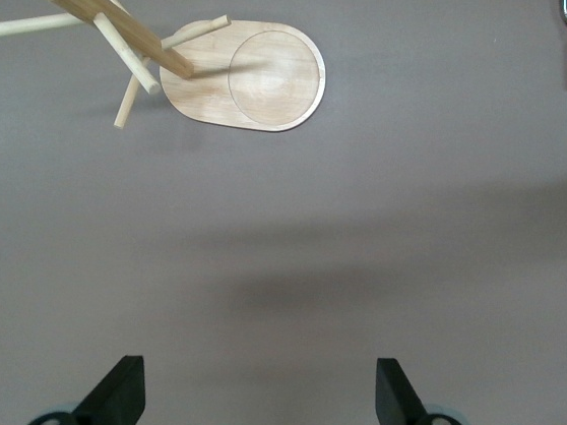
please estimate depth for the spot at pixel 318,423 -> ~60.4 centimeters
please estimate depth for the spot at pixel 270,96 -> ~52.2 centimeters
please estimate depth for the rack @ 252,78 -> ~51.9 centimeters
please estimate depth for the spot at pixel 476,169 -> ~53.1 centimeters
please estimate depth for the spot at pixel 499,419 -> ~59.0 centimeters
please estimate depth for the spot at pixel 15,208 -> ~56.7 centimeters
